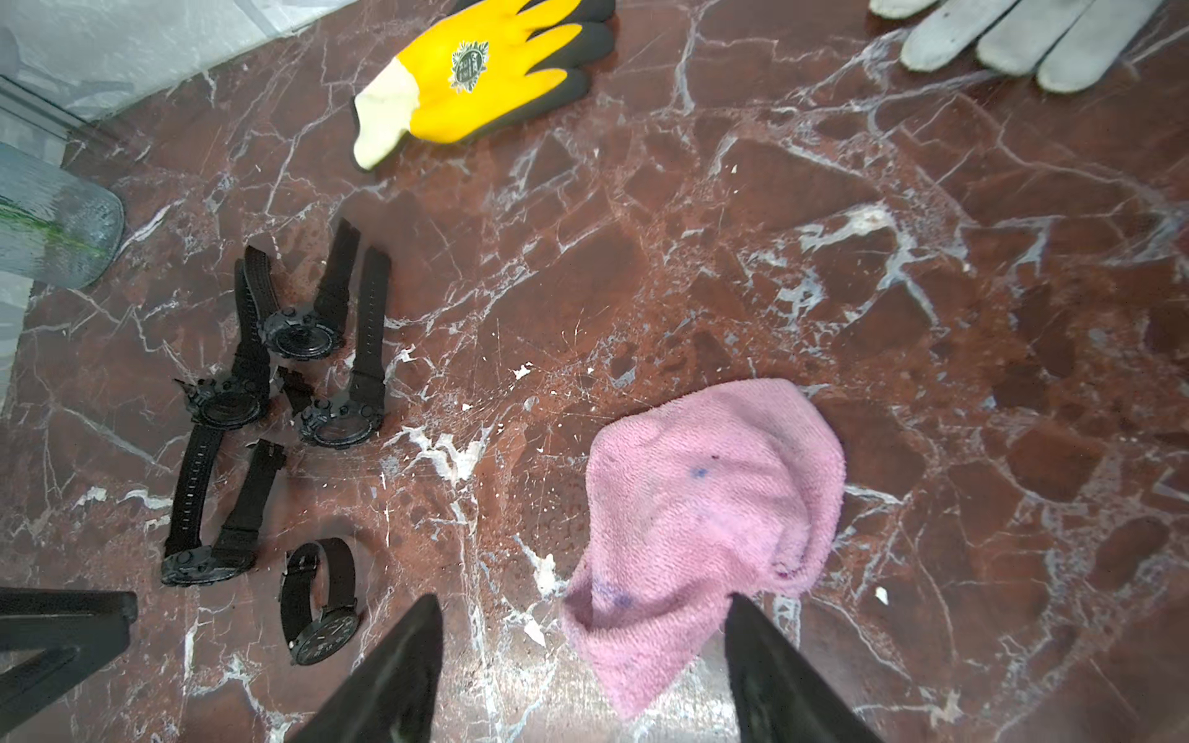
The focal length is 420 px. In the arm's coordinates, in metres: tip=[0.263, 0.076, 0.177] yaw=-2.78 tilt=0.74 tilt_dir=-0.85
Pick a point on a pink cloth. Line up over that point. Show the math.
Pink cloth: pixel (716, 475)
Where the gripper would land: (660, 537)
Error right in the image ≈ 0.029 m
Error up in the image ≈ 0.029 m
Image right, in the arm's axes = (cos(yaw), sin(yaw)) = (cos(-2.78), sin(-2.78)) = (-0.935, -0.354)
Image up, in the arm's axes = (-sin(yaw), cos(yaw)) = (0.354, -0.935)
Move = error right × image right + error up × image up = 0.029 × (-0.935, -0.354) + 0.029 × (0.354, -0.935) = (-0.017, -0.037) m
Target = tip + move = (0.263, 0.076) + (-0.017, -0.037) = (0.246, 0.039) m
Length of the move = √((-0.017)² + (-0.037)²) = 0.041 m
Already lined up (within 0.02 m)? 0.041 ≥ 0.02, so no
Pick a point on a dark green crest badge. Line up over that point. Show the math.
Dark green crest badge: pixel (468, 63)
Where the gripper would land: (660, 537)
Error right in the image ≈ -0.146 m
Error up in the image ≈ 0.337 m
Image right, in the arm's axes = (cos(yaw), sin(yaw)) = (cos(-2.78), sin(-2.78)) = (-0.935, -0.354)
Image up, in the arm's axes = (-sin(yaw), cos(yaw)) = (0.354, -0.935)
Move = error right × image right + error up × image up = -0.146 × (-0.935, -0.354) + 0.337 × (0.354, -0.935) = (0.256, -0.263) m
Target = tip + move = (0.263, 0.076) + (0.256, -0.263) = (0.519, -0.187) m
Length of the move = √(0.256² + (-0.263)²) = 0.367 m
Already lined up (within 0.02 m)? 0.367 ≥ 0.02, so no
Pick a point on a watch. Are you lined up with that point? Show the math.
Watch: pixel (319, 636)
Where the gripper would land: (660, 537)
Error right in the image ≈ -0.230 m
Error up in the image ≈ -0.070 m
Image right, in the arm's axes = (cos(yaw), sin(yaw)) = (cos(-2.78), sin(-2.78)) = (-0.935, -0.354)
Image up, in the arm's axes = (-sin(yaw), cos(yaw)) = (0.354, -0.935)
Move = error right × image right + error up × image up = -0.230 × (-0.935, -0.354) + (-0.070) × (0.354, -0.935) = (0.190, 0.147) m
Target = tip + move = (0.263, 0.076) + (0.190, 0.147) = (0.453, 0.223) m
Length of the move = √(0.190² + 0.147²) = 0.240 m
Lined up (within 0.02 m)? 0.240 ≥ 0.02, so no
